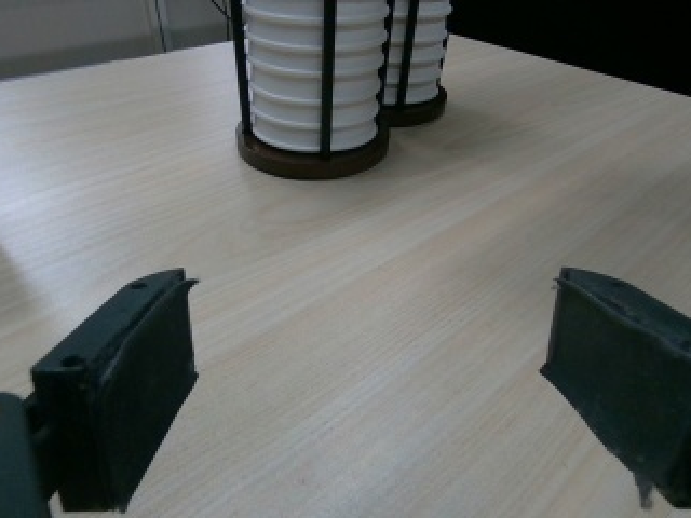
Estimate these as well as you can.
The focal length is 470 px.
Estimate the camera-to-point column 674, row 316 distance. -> 0.077 m
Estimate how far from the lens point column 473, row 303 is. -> 0.216 m
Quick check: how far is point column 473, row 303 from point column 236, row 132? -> 0.200 m
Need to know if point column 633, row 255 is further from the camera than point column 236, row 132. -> No
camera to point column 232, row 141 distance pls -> 0.338 m
